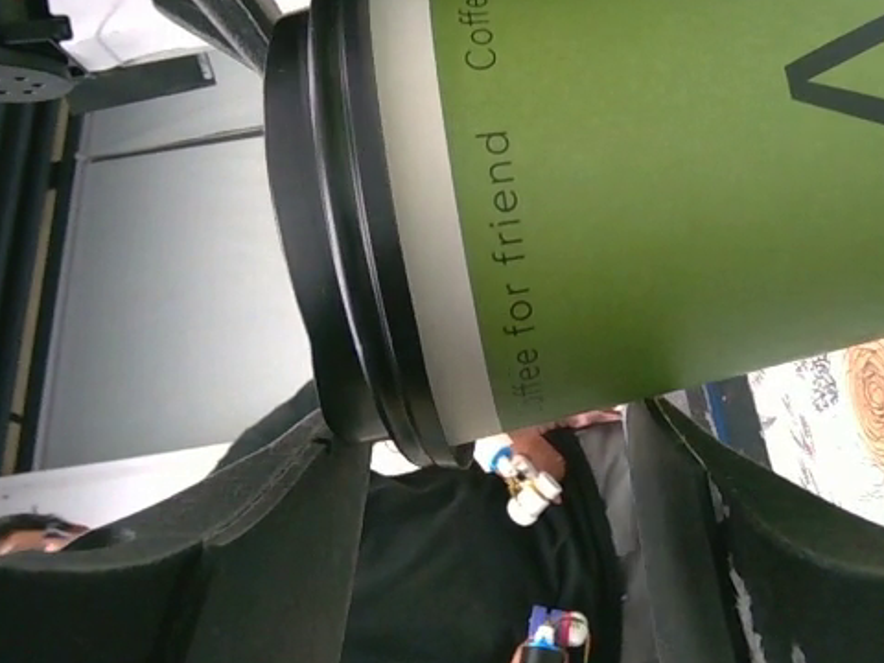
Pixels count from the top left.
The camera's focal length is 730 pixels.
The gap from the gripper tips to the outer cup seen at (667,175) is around 2.7 inches.
